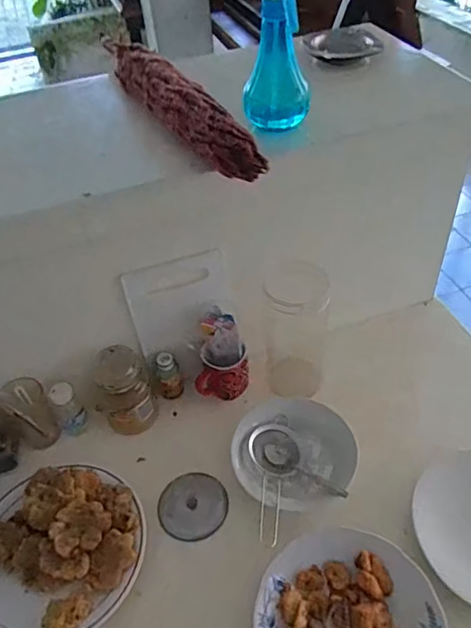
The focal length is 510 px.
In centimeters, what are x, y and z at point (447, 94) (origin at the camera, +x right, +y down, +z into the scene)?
(29.0, -30.1, 70.3)

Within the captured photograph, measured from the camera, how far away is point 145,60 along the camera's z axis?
2.261ft

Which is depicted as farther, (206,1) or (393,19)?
(206,1)

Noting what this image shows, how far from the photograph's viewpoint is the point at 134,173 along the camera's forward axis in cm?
63.1

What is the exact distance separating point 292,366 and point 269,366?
0.035 m

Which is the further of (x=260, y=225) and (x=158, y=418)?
(x=158, y=418)

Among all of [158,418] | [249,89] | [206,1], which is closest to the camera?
[249,89]

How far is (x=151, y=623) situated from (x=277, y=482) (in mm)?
220

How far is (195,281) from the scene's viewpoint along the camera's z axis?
0.705m

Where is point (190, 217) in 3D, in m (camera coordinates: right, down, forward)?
(-0.058, -0.122, 0.651)

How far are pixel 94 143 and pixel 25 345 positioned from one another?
0.961 ft

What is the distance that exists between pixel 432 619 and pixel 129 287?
0.516 meters

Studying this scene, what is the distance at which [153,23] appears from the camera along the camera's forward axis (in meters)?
2.124

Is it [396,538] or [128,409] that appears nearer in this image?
[396,538]

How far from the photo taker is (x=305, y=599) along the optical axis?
1.889 feet

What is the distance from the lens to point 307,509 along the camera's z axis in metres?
0.659

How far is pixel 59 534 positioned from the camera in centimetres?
61.1

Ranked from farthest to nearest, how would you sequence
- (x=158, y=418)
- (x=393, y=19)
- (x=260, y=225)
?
(x=393, y=19)
(x=158, y=418)
(x=260, y=225)

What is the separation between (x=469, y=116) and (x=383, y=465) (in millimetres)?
481

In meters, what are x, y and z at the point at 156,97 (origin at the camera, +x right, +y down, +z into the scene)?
(-0.100, -0.273, 0.648)

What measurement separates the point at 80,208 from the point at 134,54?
273 mm

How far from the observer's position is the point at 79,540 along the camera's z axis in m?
0.620

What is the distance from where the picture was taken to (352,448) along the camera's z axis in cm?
69.6
